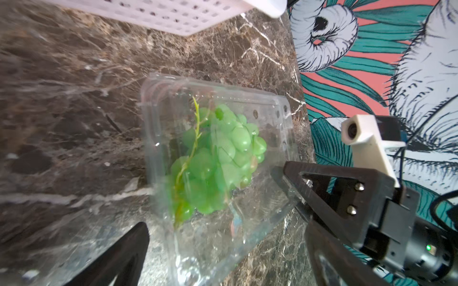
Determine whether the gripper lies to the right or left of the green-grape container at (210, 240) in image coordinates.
right
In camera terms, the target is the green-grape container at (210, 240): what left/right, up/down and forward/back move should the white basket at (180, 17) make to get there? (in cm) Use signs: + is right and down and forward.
(2.3, 20.6, 3.7)
